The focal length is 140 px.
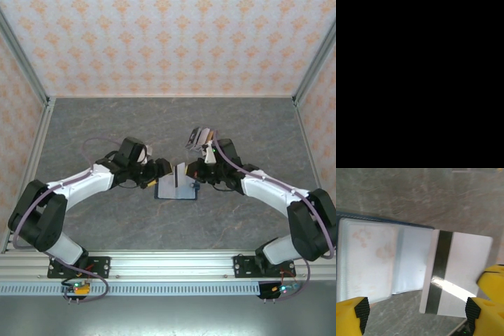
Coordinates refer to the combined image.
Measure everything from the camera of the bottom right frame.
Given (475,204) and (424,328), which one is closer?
(424,328)

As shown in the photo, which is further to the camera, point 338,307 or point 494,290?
point 494,290

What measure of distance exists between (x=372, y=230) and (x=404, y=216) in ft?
0.180

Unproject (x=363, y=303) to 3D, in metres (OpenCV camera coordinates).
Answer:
(-0.035, 0.032, 0.084)

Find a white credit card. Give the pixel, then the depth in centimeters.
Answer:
(459, 273), 13.0 centimeters

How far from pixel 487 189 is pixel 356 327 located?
16.20 inches

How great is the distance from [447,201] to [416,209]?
0.081 m

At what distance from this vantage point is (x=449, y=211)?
0.843 feet

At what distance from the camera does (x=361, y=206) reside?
0.140m

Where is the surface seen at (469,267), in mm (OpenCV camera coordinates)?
(46, 15, 130)

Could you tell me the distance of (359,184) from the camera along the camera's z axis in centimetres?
13.4

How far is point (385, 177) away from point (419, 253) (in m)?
0.107

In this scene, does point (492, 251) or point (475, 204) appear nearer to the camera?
point (475, 204)

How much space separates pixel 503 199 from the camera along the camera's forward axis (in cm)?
47.7

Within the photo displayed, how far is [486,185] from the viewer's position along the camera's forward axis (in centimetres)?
35.3

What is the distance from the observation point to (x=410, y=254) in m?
0.193

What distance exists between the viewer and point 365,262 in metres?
0.146

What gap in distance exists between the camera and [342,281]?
0.439ft
